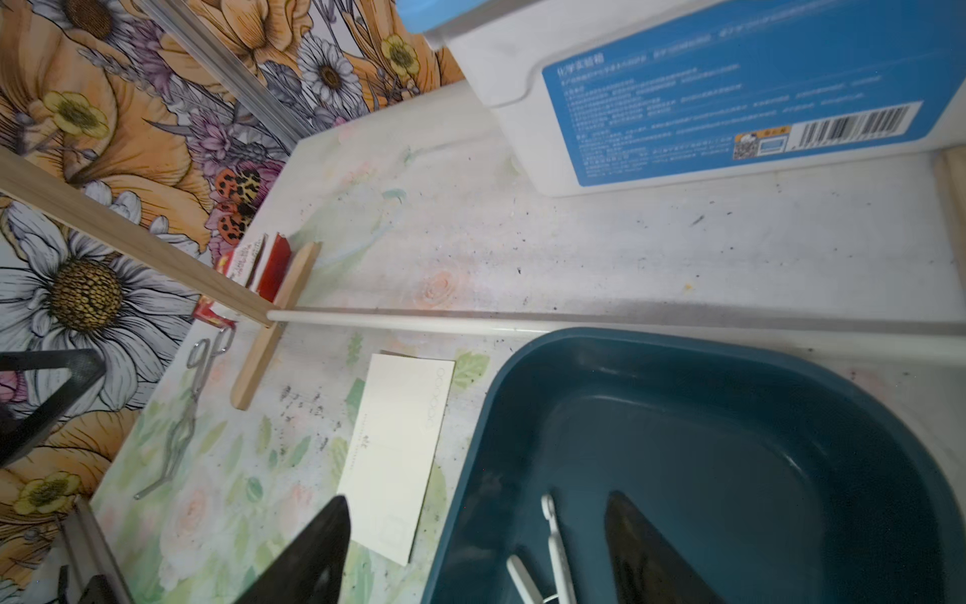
left/right distance from the fingertips to the thin white rod at (x=830, y=345)
Measure in m. right 0.171 metres
The white clothespin at (x=521, y=577), relative to the gripper: left side or right side? right
tcp to the thin white rod at (x=830, y=345) along the approach axis, how far
Measure in m. 0.079 metres
How far does the hand have to reach forward to get level with the white clothespin at (x=521, y=577)? Measure in m. 0.049 metres
